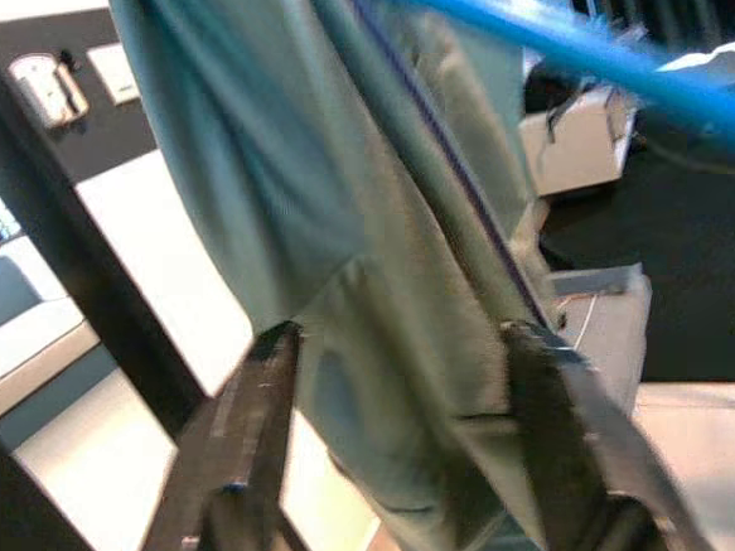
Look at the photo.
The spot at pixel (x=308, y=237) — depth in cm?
About 11.3 centimetres
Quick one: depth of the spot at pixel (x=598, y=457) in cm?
About 7.1 centimetres
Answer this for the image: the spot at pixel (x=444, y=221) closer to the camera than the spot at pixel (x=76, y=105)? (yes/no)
Yes
